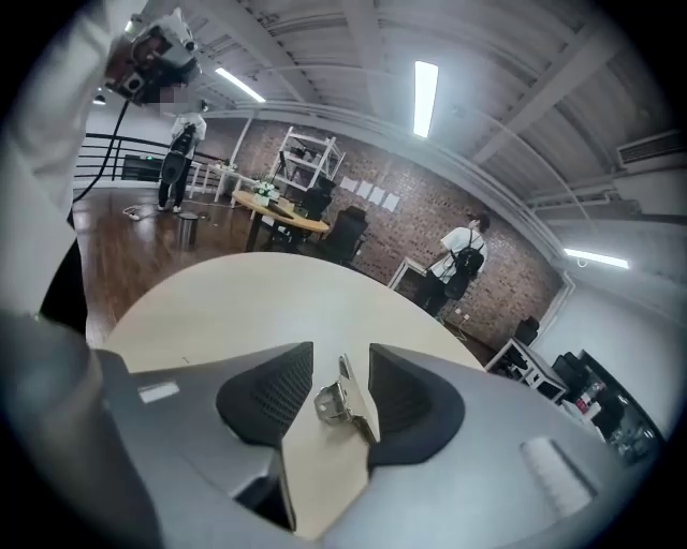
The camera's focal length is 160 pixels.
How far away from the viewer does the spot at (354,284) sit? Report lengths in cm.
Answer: About 53.7 centimetres.
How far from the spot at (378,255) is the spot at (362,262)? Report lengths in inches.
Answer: About 10.8 inches.
